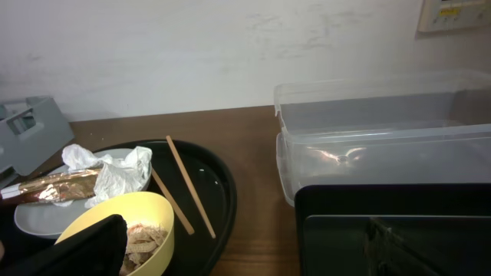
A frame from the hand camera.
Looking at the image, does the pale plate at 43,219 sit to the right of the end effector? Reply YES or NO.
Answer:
NO
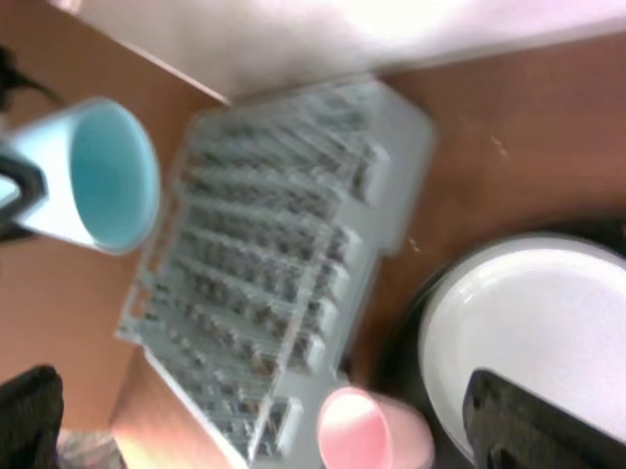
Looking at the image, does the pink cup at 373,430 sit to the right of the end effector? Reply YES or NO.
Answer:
YES
